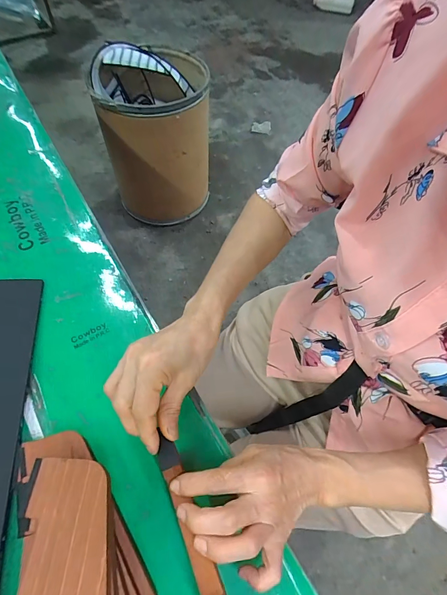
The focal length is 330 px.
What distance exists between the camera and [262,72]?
7.026ft

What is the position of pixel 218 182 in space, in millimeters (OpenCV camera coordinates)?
(-22, -537, 1514)

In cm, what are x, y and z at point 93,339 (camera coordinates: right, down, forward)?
(-15.2, 5.0, 37.8)

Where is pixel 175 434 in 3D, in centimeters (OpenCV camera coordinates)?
(-4.0, 11.5, 27.3)

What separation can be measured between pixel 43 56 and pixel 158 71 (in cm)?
162.9

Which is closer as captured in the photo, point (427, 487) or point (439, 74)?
point (439, 74)

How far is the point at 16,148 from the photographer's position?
1.762ft

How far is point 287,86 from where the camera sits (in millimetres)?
2069

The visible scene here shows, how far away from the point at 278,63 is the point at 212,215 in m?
1.523

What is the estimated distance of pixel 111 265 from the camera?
0.433 m

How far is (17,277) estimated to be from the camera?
1.338 feet

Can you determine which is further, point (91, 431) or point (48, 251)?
point (48, 251)

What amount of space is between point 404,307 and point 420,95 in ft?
0.390

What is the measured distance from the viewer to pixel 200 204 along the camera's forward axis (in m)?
1.389

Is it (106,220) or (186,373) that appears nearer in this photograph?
(186,373)

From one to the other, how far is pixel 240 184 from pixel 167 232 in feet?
1.492

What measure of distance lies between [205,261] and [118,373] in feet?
3.415

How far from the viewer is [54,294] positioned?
40.7 centimetres

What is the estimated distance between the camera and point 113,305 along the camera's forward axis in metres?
0.401

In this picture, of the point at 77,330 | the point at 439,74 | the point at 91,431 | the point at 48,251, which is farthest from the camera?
the point at 48,251

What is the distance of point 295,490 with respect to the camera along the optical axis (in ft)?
0.909

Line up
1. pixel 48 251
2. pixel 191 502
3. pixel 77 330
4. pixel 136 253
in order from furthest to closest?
pixel 136 253
pixel 48 251
pixel 77 330
pixel 191 502

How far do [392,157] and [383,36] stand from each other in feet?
0.227
